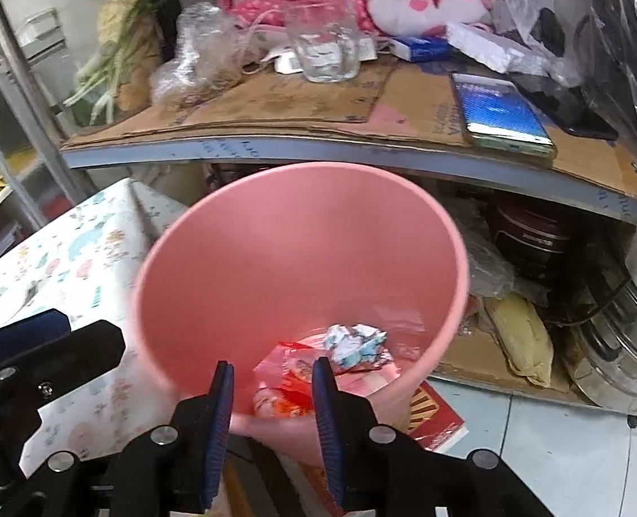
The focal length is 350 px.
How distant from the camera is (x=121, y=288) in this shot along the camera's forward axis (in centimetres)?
23.7

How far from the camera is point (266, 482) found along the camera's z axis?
1.419 feet

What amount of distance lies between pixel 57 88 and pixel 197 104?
28.4 cm

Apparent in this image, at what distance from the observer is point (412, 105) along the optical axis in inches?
11.82

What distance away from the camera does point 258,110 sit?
33.8 cm

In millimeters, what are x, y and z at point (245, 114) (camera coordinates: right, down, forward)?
(-72, -153, 338)

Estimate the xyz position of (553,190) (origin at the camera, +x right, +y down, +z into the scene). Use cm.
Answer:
(20.8, -6.2, 25.0)

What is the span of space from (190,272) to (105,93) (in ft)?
1.208

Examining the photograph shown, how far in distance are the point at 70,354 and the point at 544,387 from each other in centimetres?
62.7

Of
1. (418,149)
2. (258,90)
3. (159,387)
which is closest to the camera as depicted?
(159,387)

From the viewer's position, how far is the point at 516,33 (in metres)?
0.362

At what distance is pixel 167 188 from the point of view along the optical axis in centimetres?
61.1

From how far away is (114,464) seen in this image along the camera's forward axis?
0.200ft

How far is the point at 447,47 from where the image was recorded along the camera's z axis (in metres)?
0.388

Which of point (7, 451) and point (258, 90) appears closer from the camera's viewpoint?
point (7, 451)

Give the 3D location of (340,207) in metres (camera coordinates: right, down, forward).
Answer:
(0.020, -0.045, 0.303)

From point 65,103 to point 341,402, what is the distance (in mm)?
580

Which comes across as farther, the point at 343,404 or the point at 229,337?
the point at 229,337

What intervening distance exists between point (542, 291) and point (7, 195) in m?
1.369

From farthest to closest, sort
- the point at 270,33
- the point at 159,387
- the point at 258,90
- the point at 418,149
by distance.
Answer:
1. the point at 270,33
2. the point at 258,90
3. the point at 418,149
4. the point at 159,387

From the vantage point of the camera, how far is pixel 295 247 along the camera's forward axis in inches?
13.29

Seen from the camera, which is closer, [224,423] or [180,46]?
[224,423]

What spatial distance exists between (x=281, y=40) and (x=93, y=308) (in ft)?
1.421
